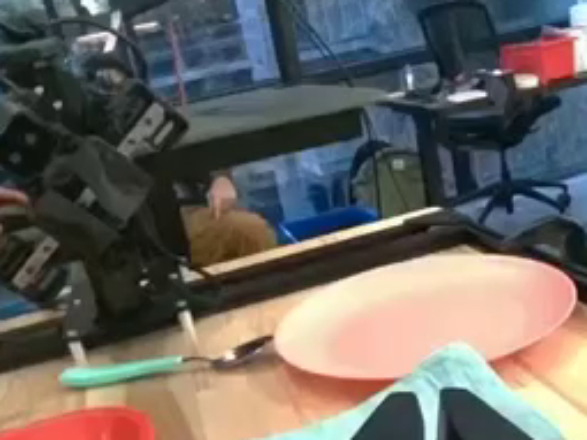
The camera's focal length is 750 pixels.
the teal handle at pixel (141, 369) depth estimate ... 64.7 cm.
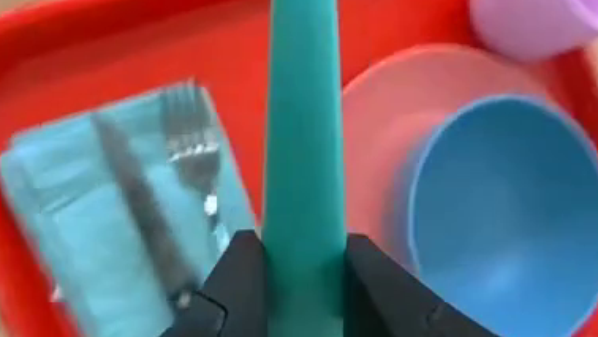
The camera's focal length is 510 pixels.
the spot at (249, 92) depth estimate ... 33.2 cm.
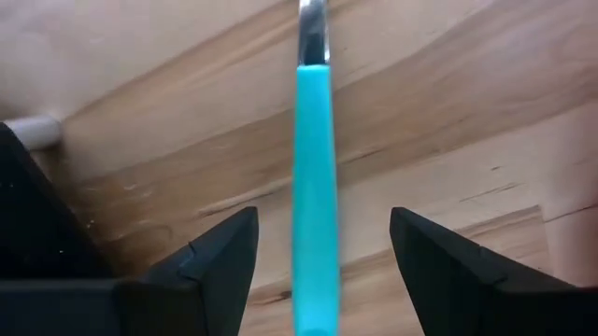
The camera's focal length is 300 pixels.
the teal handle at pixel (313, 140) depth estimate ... 10.1 cm.
